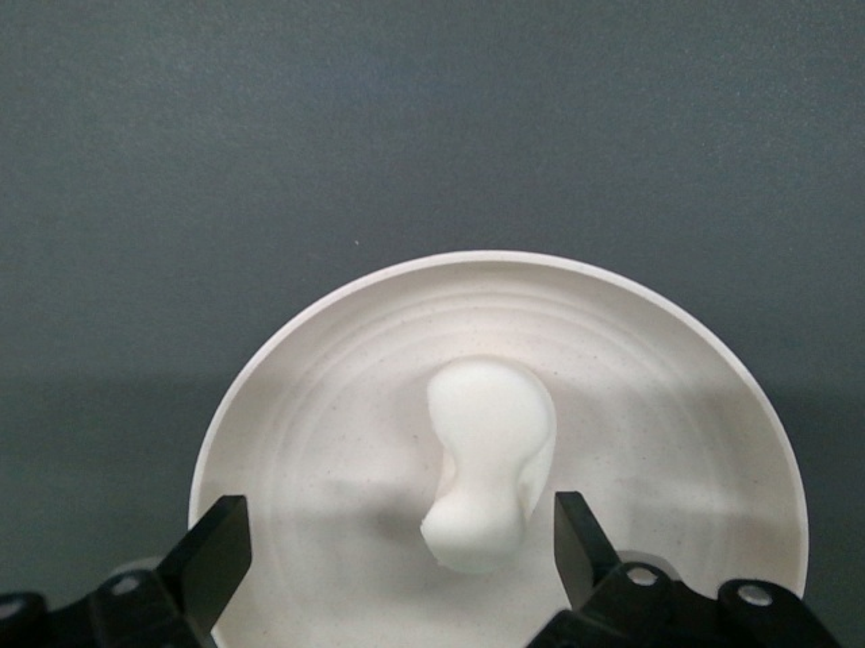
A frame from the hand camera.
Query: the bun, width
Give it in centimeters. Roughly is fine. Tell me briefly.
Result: Something like 4 centimetres.
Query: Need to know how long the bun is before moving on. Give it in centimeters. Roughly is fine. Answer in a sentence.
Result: I'd put the bun at 7 centimetres.
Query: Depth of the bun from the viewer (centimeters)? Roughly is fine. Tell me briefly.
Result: 18 centimetres from the camera.
